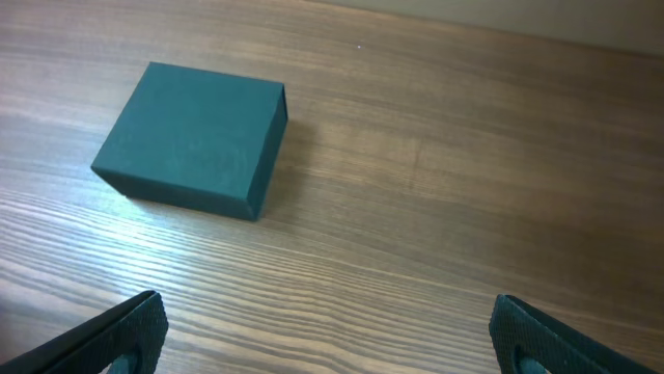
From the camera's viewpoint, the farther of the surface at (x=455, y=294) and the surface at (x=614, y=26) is the surface at (x=614, y=26).
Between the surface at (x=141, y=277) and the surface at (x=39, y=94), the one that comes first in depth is the surface at (x=141, y=277).
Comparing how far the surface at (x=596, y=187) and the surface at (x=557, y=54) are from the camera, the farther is the surface at (x=557, y=54).
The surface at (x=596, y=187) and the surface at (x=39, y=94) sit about 905 millimeters from each other.
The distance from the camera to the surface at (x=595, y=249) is 467 millimeters.
